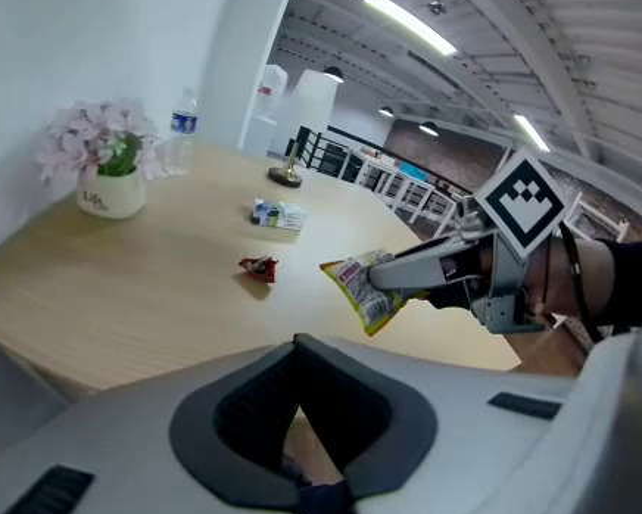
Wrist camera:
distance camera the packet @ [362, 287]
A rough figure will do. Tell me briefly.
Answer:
About 23 centimeters from the camera.
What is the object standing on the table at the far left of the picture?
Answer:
It is a white pot containing pale pink flowers.
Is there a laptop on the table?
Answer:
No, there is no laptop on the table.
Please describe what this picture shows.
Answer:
A hand-held gripper device worn on a person's arm holds a yellow packet over a light wooden table bearing a potted plant with pink flowers, a bottle and several small items, in a room with a white beamed ceiling.
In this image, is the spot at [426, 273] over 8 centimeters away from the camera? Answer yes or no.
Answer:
Yes.
